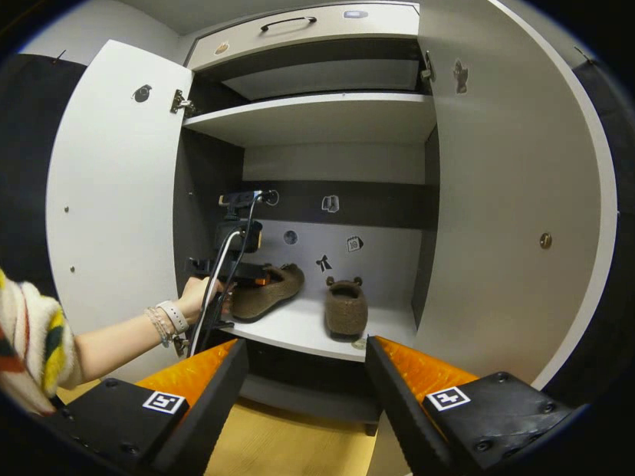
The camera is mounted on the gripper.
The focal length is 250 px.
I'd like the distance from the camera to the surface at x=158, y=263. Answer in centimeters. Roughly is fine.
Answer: About 40 cm.
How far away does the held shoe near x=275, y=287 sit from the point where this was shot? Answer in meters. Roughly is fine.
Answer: It's about 0.49 m away.
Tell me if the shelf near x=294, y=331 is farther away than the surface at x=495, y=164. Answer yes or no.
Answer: yes
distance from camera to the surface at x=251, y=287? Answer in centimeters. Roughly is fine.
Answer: Its depth is about 44 cm.
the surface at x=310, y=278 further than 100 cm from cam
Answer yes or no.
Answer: no
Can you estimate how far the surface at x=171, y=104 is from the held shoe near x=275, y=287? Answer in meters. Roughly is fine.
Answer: Roughly 0.49 m in a straight line.
